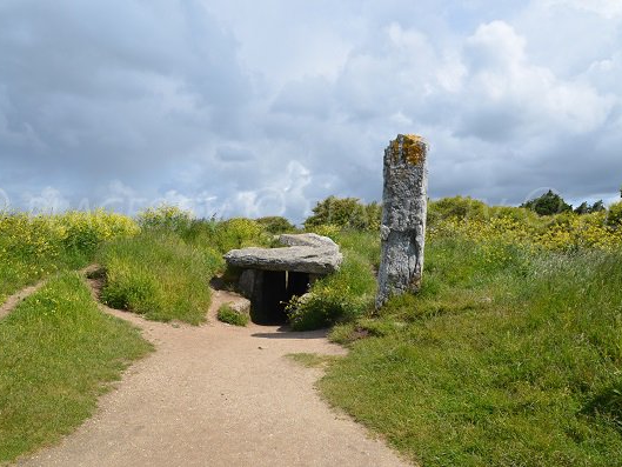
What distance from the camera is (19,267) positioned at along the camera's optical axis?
11.1 metres

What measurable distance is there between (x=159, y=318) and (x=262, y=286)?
3961mm

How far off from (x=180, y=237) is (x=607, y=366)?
13.0m

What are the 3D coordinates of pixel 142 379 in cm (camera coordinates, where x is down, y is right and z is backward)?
(218, -251, -756)

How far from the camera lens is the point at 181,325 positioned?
11065mm

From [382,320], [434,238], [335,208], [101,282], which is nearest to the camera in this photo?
[382,320]

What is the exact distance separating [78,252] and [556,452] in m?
12.0

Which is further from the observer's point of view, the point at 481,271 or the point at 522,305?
the point at 481,271

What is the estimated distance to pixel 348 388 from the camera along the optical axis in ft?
22.5

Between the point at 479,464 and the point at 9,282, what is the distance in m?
9.75

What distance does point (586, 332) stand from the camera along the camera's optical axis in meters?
6.75

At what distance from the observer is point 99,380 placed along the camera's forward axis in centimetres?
721

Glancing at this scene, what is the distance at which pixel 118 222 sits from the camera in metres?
15.6

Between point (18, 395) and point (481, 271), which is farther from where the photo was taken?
point (481, 271)

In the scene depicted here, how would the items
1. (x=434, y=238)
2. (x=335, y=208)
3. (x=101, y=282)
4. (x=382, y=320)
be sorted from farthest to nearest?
(x=335, y=208), (x=434, y=238), (x=101, y=282), (x=382, y=320)

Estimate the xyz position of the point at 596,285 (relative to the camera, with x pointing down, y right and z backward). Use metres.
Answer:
(0.79, 4.37, -7.89)

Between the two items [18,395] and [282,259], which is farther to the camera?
[282,259]

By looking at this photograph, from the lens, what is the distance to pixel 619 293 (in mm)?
7539

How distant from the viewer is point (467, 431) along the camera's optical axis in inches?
210

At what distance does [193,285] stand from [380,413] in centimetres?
750

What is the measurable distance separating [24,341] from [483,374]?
679 centimetres

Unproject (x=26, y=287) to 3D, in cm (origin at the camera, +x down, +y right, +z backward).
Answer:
(115, -604, -1070)

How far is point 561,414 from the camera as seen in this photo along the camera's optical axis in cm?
538
